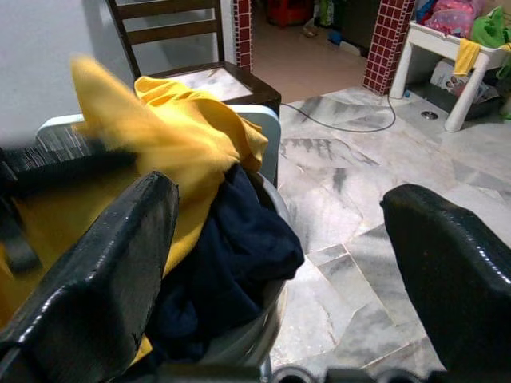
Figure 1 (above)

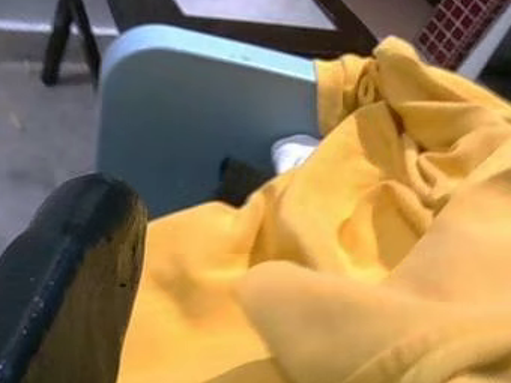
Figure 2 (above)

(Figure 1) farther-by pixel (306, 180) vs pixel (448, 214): 1199mm.
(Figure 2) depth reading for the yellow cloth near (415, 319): 182mm.
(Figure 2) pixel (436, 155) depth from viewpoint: 339mm.
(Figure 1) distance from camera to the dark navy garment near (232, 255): 258mm.
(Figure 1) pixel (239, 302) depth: 256mm.
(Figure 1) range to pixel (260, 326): 293mm.
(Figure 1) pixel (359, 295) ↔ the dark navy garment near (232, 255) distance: 786mm.
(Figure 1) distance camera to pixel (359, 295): 932mm.
